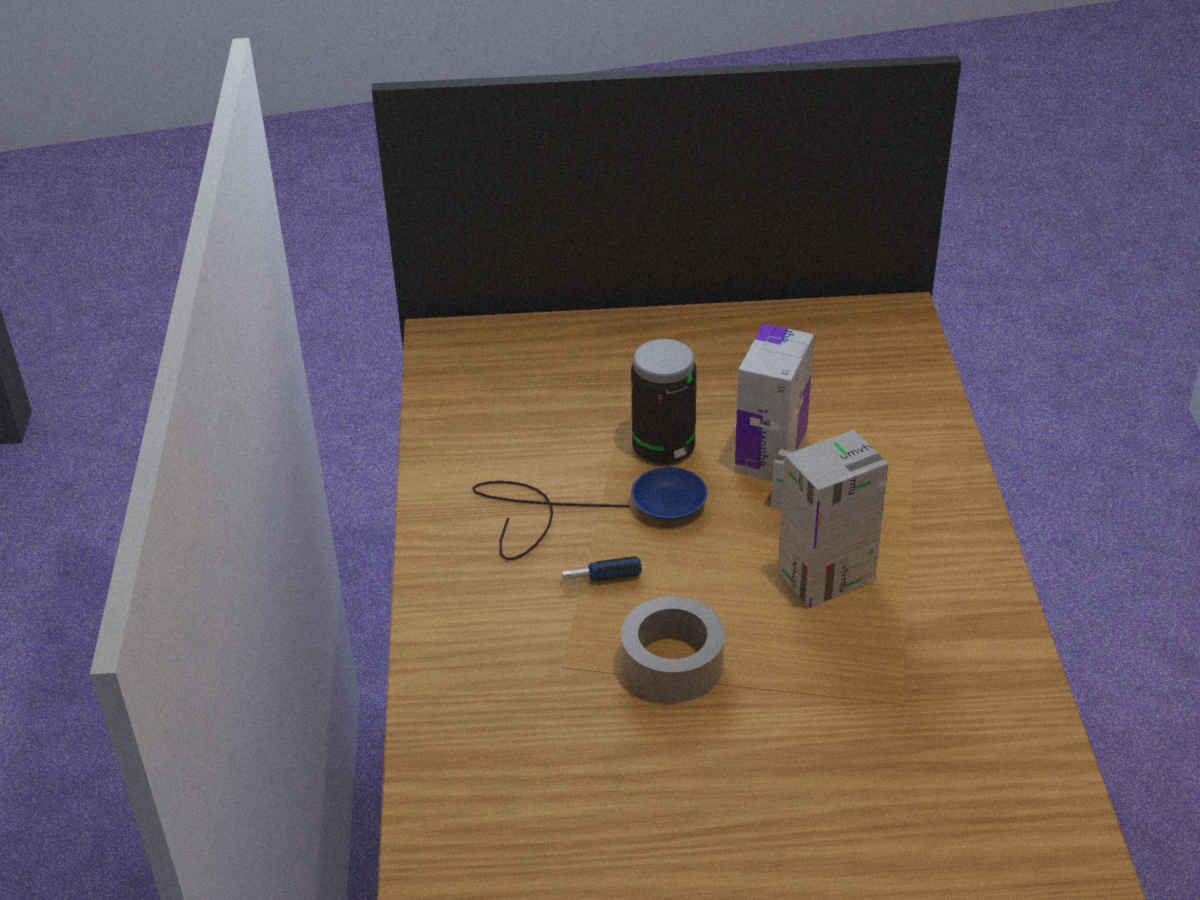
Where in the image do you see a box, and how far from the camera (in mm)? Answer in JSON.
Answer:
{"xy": [772, 399], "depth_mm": 2058}

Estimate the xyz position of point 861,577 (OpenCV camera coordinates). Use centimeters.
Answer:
(30.2, 14.7, 198.4)

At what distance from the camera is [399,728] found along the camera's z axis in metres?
1.849

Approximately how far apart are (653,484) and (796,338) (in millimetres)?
251

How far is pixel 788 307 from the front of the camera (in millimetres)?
2422

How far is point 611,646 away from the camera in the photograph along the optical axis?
193.2 cm

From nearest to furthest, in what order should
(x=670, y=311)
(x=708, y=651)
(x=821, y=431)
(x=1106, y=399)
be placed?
1. (x=708, y=651)
2. (x=821, y=431)
3. (x=670, y=311)
4. (x=1106, y=399)

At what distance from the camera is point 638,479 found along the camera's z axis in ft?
6.949

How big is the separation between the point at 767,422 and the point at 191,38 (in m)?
2.715

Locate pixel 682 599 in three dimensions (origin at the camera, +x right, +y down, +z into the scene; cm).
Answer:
(9.2, 16.7, 191.9)

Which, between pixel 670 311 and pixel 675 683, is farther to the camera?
pixel 670 311

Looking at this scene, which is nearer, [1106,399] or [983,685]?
[983,685]

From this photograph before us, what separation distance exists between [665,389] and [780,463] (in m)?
0.166

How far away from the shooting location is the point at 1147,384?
3540mm

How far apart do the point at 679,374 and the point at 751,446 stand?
131 millimetres

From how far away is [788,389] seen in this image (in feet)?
6.690

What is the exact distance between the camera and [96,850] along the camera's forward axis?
2705 millimetres

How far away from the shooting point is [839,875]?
1693 mm
